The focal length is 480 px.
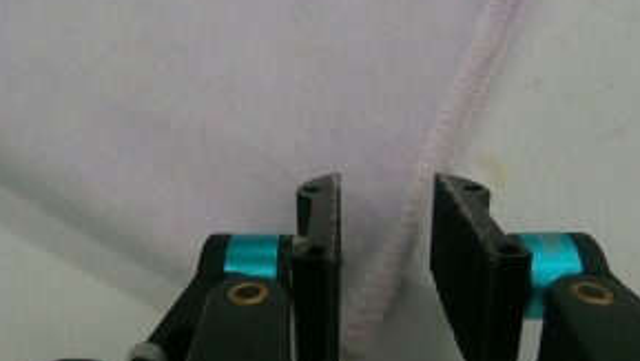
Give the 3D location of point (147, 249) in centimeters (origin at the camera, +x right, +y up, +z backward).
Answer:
(-4.4, -1.8, -12.5)

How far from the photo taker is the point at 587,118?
0.430 feet

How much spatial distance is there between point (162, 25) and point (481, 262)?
14.4 centimetres

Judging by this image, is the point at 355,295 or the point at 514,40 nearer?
the point at 355,295

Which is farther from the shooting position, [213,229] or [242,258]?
[213,229]

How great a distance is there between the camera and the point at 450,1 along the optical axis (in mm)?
162

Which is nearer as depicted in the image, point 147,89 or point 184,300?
point 184,300

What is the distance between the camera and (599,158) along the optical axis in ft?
0.407

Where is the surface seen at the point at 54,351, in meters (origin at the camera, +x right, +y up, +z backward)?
(-0.062, -0.040, -0.113)

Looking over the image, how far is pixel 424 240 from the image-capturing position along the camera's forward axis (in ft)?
0.348

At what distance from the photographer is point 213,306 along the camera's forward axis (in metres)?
0.066

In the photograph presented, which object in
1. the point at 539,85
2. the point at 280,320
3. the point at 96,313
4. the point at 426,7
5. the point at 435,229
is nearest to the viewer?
the point at 280,320

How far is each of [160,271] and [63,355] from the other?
2.8cm

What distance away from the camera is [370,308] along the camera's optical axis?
0.110m

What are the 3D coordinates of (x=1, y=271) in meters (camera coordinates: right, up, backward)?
(-0.083, -0.024, -0.126)

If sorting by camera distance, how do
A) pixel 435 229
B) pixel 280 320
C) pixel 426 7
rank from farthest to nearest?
pixel 426 7 → pixel 435 229 → pixel 280 320

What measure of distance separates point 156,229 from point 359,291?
0.057 meters

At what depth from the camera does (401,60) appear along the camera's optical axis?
0.150 meters

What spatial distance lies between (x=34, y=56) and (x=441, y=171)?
144mm

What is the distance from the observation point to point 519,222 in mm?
117

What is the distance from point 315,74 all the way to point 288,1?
1.48 inches

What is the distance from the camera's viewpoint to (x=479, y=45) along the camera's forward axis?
0.150 m
